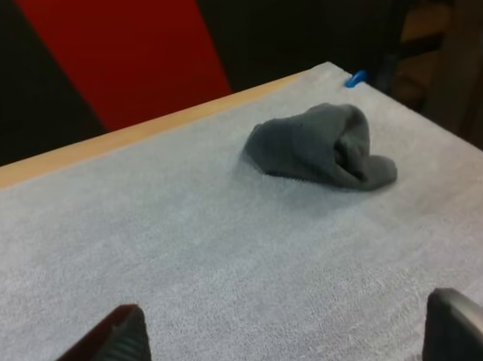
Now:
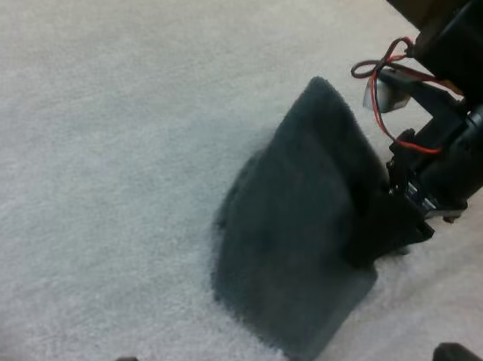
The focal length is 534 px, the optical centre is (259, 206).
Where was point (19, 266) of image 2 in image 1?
out of view
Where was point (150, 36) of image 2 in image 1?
[221, 223]
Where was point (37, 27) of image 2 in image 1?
[127, 234]
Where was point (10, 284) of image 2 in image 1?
out of view
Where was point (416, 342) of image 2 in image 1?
out of view
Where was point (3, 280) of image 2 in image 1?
out of view
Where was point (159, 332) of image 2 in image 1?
out of view
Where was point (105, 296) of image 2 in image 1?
out of view
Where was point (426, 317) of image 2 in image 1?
out of view
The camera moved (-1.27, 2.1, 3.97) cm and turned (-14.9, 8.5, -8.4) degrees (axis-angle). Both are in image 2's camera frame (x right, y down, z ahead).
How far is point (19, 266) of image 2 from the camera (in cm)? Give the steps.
Same point in image 1: out of view, so can't triangulate
Depth ≈ 36.5 cm
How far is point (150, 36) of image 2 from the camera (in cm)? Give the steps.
Same point in image 1: (221, 223)
Lens distortion: small
Without the rotation = (221, 223) rotated by (14.9, -8.5, 8.4) degrees = (146, 69)
Parallax in y = 69 − 36 = 33 px
Pixels from centre = 69 − 206 = -137 px
Depth = (focal length × move down − pixels from centre × move ahead) / parallax = (534 × 2.1 − (-137) × 3.97) / 33 = (1121.4 − (-543.89)) / 33 = 1665.29 / 33 = 50.5 cm
